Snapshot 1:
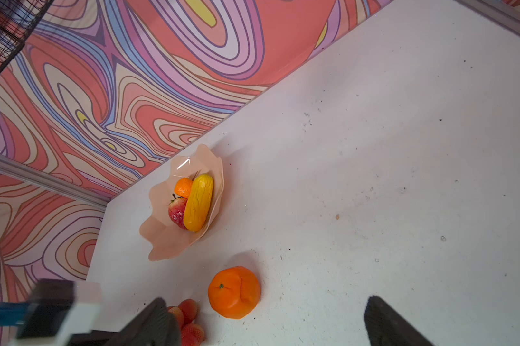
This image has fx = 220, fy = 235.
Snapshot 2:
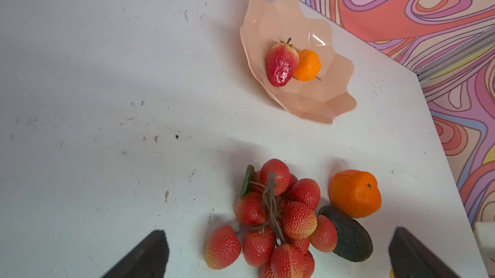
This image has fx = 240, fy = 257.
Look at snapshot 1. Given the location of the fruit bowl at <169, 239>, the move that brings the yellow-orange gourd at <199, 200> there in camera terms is 7.6 cm to the left, 8.5 cm down and 2.5 cm forward.
